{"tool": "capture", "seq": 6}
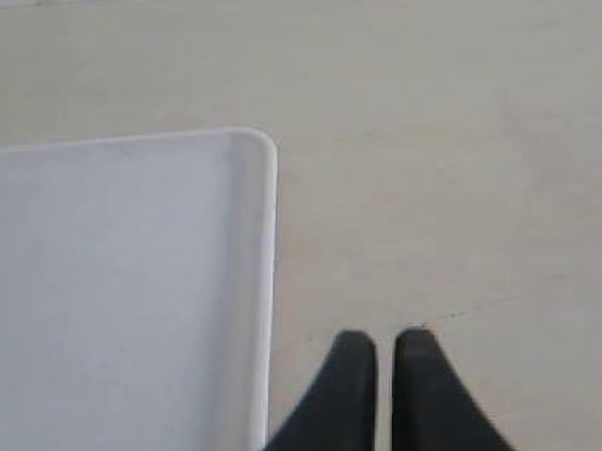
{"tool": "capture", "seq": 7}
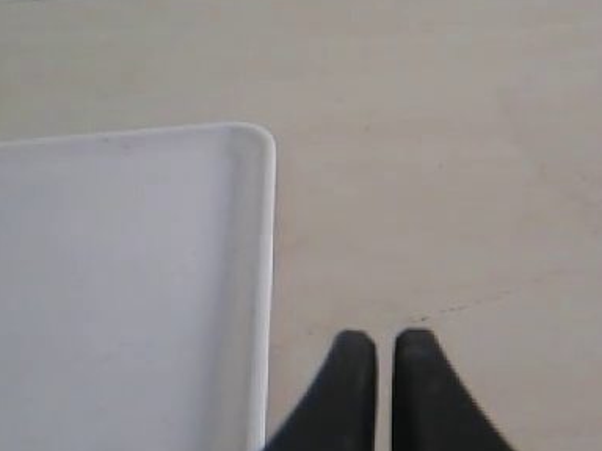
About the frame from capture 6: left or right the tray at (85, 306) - Left.
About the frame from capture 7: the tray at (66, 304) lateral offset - Left 14.8 cm.
